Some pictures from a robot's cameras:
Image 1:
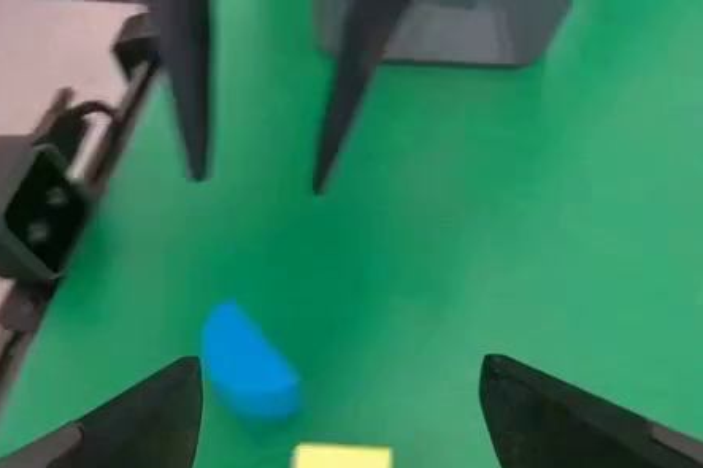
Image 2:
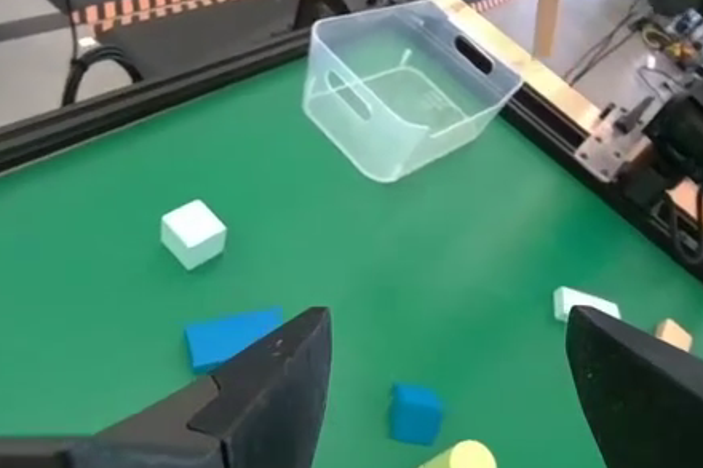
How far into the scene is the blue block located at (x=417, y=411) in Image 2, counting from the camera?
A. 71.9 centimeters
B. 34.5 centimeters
B.
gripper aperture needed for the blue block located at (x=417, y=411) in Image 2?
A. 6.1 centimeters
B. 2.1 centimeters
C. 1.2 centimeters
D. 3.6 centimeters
D.
